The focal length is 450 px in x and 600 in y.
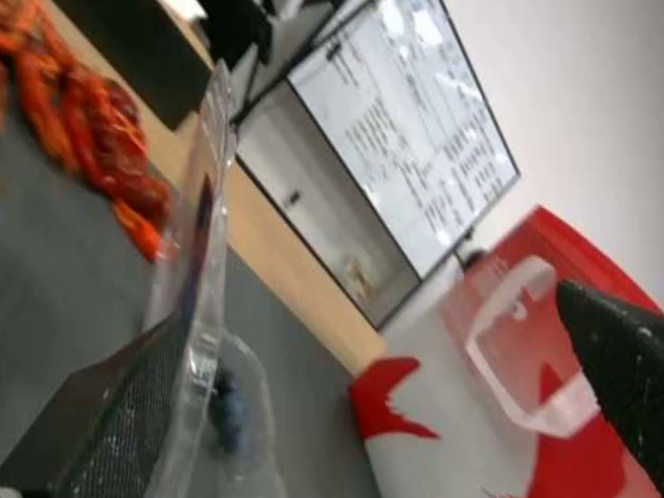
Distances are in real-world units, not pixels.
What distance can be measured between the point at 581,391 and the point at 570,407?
0.50 inches

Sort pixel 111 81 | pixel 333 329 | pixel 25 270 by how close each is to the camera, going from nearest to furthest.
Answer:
1. pixel 25 270
2. pixel 111 81
3. pixel 333 329

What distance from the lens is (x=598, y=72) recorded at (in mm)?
2915

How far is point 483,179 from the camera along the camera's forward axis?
3017 millimetres

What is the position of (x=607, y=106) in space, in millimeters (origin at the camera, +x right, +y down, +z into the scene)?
(1870, -722, 3008)

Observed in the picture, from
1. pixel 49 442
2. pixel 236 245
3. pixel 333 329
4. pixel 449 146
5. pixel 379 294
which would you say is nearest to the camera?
pixel 49 442

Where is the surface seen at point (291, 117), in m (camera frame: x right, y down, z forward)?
(-0.263, -0.639, 2.917)

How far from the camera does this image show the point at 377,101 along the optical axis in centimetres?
266.7

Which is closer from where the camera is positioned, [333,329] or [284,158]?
[333,329]

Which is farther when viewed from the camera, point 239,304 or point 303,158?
point 303,158

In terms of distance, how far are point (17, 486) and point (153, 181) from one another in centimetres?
31.6

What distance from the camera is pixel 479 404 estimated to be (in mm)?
425

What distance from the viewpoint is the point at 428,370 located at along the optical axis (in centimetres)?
48.3

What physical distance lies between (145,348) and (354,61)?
8.522 ft

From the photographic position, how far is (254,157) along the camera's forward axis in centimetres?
299.8

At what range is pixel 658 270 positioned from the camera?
3571 millimetres

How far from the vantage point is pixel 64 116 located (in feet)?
1.030

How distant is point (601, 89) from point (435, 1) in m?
1.318

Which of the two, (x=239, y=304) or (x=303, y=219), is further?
(x=303, y=219)

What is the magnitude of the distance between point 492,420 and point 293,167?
2.728 meters

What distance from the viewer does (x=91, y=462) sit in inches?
2.86

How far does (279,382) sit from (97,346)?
0.198 metres

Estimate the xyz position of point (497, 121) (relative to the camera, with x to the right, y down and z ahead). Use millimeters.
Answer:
(1071, -618, 2887)
